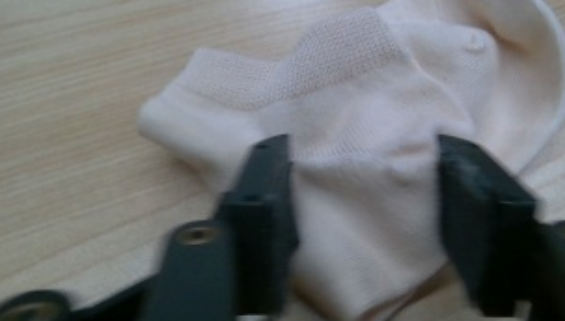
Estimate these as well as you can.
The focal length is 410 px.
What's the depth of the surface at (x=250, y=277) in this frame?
About 2.9 inches.
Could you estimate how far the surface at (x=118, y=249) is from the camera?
About 4.5 inches.
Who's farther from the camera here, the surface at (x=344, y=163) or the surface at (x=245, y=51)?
The surface at (x=245, y=51).
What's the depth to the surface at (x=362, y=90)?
About 3.9 inches.
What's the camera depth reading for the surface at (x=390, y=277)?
About 3.3 inches.
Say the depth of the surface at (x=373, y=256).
About 3.4 inches.
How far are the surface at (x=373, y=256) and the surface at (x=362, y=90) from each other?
About 1.6 inches.
